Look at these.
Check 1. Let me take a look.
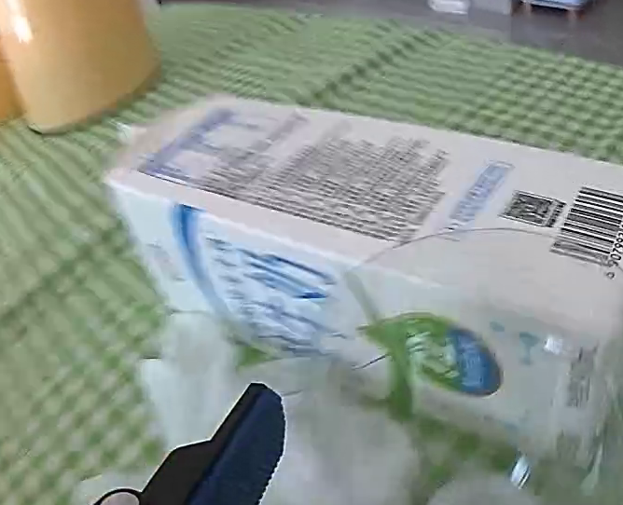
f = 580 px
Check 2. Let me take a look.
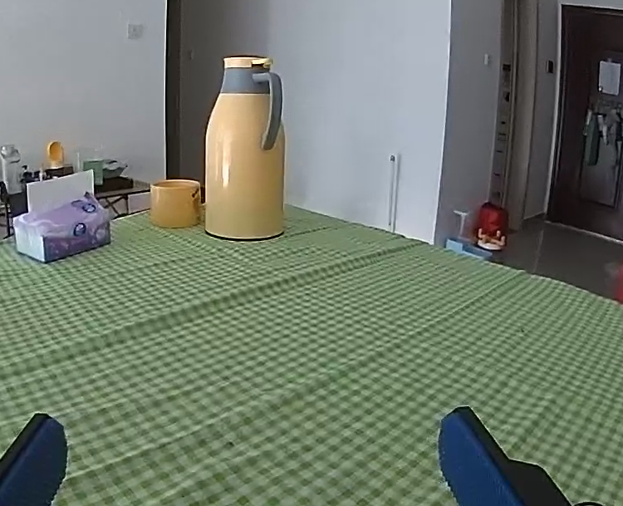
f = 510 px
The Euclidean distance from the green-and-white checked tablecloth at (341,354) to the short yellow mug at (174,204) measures 54.0 centimeters.
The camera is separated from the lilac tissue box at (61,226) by 72.4 centimeters.
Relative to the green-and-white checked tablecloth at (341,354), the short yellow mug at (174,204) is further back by 41.4 centimeters.
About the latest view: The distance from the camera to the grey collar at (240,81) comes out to 82.9 centimeters.
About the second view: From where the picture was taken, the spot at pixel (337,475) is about 34.1 centimeters away.
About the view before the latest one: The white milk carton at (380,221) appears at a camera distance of 17.3 centimeters.
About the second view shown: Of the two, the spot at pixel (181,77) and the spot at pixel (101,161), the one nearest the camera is the spot at pixel (101,161).
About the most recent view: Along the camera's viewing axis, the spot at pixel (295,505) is 31.0 centimeters out.
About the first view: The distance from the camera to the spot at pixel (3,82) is 54.4 centimeters.
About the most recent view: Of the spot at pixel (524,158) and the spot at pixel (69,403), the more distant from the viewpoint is the spot at pixel (524,158).
